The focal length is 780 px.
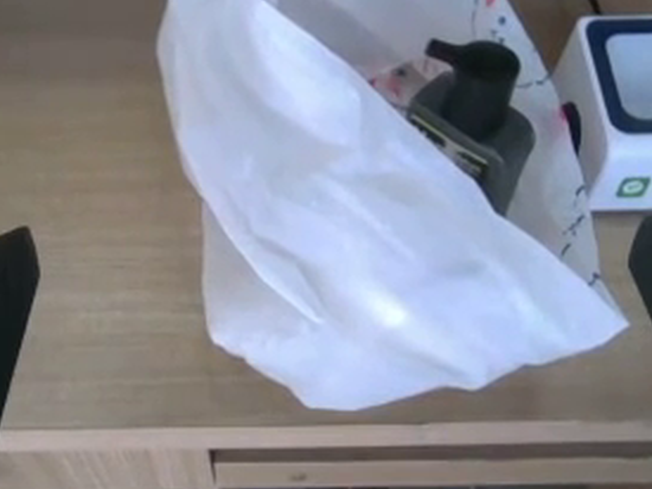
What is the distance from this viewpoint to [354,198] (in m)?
0.378

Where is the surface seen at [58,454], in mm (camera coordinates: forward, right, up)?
(464, -165, -130)

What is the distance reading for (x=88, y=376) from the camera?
41.6cm

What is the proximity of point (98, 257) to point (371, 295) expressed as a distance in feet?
0.592

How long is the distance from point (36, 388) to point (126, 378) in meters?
0.049

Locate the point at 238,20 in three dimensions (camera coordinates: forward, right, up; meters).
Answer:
(0.394, -0.044, 0.111)

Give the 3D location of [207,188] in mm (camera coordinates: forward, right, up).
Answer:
(404, -62, 28)

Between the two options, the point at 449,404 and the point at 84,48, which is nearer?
the point at 449,404

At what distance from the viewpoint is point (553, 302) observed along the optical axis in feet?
1.260

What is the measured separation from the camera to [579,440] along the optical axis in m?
0.438

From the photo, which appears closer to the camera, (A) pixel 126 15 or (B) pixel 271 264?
(B) pixel 271 264

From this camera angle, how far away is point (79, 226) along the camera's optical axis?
18.72 inches

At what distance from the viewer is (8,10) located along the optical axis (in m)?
0.594

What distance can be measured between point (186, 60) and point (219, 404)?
18.9 centimetres

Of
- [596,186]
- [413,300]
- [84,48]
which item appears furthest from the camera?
[84,48]

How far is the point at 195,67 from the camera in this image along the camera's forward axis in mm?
420

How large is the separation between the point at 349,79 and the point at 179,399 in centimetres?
18.9

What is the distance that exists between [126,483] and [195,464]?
0.063 metres

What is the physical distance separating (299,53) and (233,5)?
1.79 inches

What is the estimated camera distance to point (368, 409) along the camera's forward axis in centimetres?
41.9

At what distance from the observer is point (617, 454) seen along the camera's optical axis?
0.503 m

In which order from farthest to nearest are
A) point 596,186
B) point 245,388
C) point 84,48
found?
point 84,48 → point 596,186 → point 245,388
